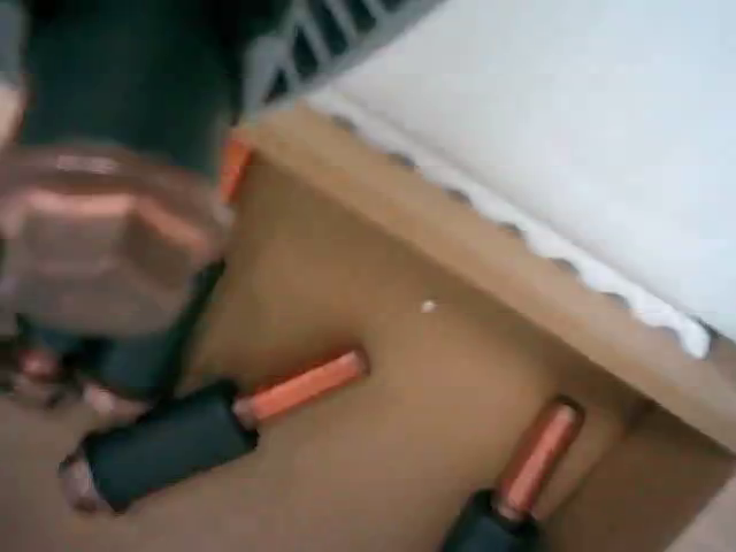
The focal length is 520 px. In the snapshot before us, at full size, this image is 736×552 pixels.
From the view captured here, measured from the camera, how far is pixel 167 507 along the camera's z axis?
219mm

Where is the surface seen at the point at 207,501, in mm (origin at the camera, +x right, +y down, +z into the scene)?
(-73, 95, 220)

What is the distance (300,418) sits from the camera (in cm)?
22.3

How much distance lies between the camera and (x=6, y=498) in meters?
0.21

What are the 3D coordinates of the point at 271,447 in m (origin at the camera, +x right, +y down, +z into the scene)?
(-0.047, 0.074, 0.223)

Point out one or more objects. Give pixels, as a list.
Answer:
- box floor (414, 380)

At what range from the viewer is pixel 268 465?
0.731 feet

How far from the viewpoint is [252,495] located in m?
0.22

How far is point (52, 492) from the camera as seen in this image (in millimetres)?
217

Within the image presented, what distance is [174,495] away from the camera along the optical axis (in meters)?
0.22

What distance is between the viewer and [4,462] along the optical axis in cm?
21.8
